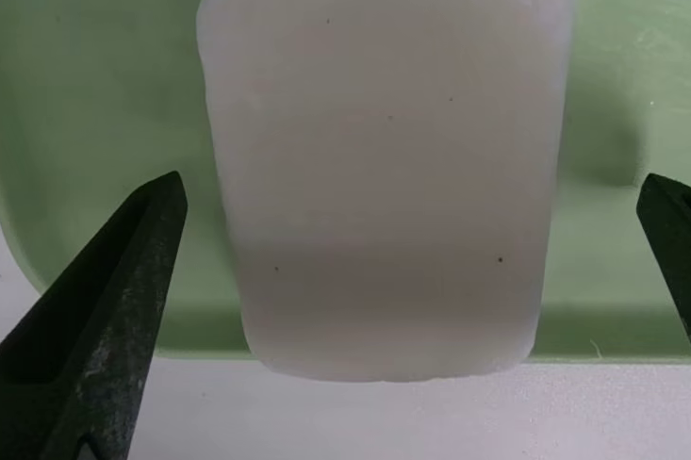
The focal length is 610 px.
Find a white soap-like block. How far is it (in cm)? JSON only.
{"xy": [384, 149], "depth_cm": 10.2}
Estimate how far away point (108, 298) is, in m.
0.086
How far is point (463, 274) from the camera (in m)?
0.112
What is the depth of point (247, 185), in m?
0.107
